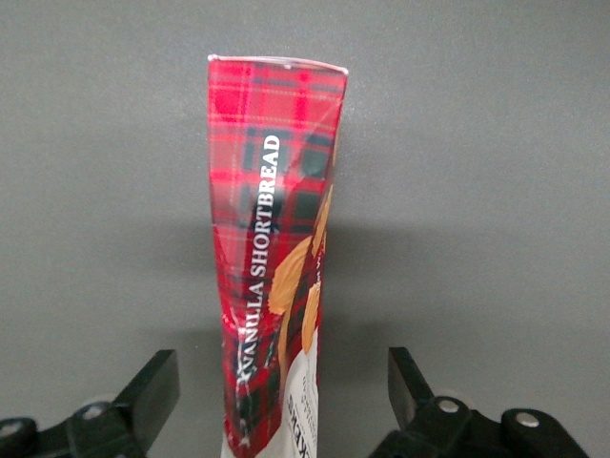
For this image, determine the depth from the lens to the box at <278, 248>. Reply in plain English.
From the lens, the box at <278, 248> is about 111 mm away.

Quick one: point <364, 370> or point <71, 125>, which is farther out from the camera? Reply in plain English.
Of point <71, 125> and point <364, 370>, the more distant from the viewpoint is point <364, 370>.

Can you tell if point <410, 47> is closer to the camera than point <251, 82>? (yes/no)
No.

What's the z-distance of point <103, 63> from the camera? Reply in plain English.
Point <103, 63> lies at roughly 200 mm from the camera.

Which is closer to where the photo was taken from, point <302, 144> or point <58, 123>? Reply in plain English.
Comparing point <302, 144> and point <58, 123>, the smaller distance from the camera belongs to point <302, 144>.

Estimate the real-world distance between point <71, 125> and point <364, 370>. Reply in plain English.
Taking depth into account, point <71, 125> and point <364, 370> are 226 mm apart.

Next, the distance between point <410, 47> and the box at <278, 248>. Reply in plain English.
distance from point <410, 47> to the box at <278, 248> is roughly 156 mm

